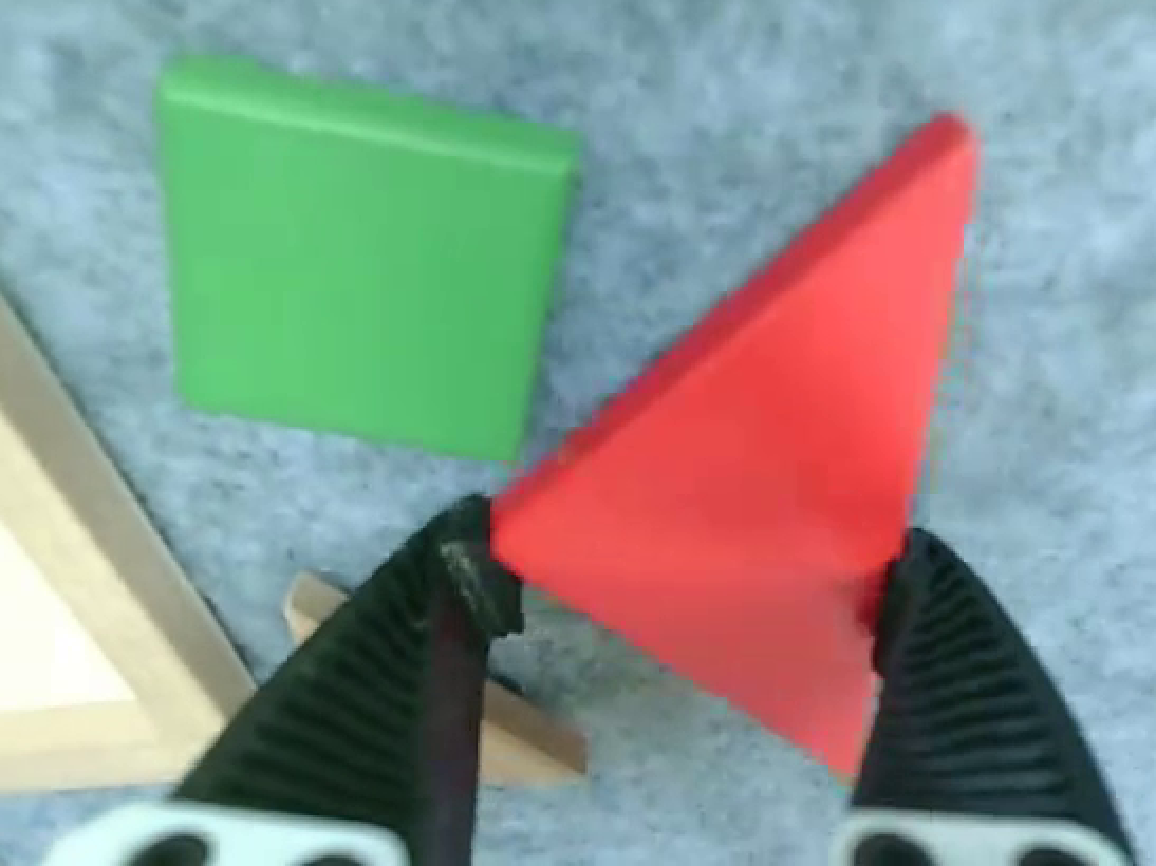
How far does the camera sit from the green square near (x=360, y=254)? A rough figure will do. Roughly 9 cm from the viewpoint.
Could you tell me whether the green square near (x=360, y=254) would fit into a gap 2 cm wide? no
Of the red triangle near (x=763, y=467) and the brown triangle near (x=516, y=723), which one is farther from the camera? The more distant is the brown triangle.
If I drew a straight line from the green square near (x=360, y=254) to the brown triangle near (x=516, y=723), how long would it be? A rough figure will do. Looks like 7 cm.
